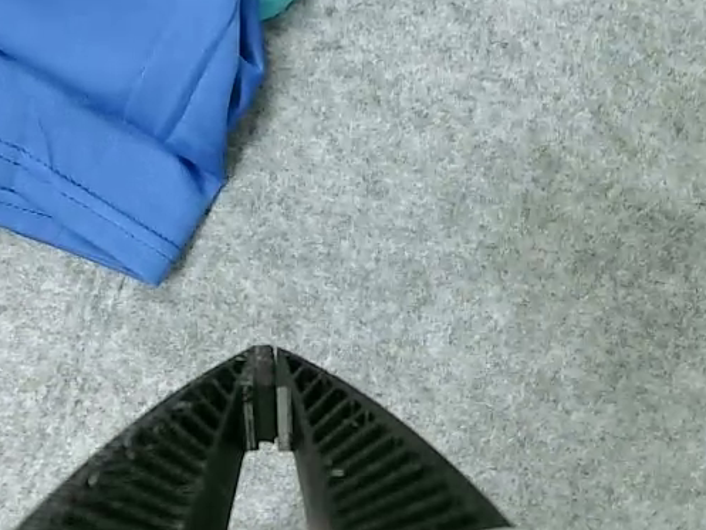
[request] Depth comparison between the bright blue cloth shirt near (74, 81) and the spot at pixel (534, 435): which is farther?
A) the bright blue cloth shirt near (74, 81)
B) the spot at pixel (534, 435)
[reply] B
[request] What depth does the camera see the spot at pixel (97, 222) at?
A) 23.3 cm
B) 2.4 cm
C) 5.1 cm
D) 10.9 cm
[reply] A
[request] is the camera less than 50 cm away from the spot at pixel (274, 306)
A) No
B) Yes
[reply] B
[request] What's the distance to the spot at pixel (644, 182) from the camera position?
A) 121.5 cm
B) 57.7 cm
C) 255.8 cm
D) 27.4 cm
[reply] D
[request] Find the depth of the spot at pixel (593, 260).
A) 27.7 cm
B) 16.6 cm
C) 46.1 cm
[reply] A
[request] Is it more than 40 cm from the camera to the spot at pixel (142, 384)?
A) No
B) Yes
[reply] A
